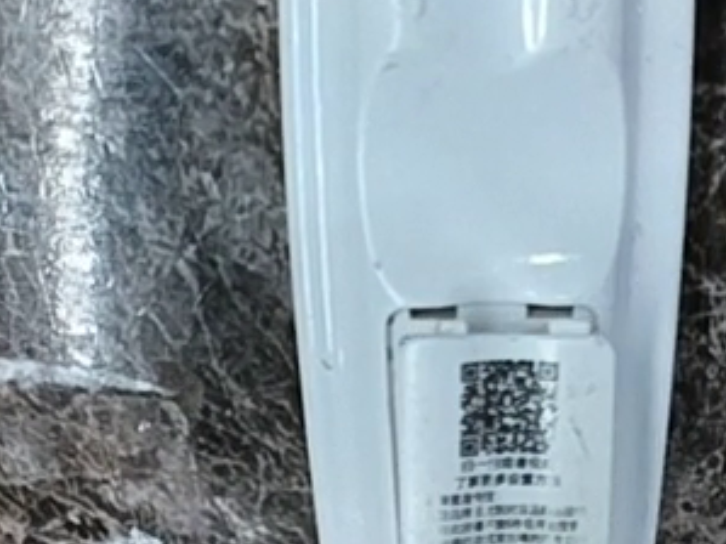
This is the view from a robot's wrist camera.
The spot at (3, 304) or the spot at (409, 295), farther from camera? The spot at (3, 304)
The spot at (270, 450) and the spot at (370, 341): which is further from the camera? The spot at (270, 450)
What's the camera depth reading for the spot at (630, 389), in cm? 9.7 cm
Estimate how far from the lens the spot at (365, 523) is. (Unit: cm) 10.4 cm
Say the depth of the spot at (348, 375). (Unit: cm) 10.1 cm
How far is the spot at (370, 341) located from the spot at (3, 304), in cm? 6.5 cm
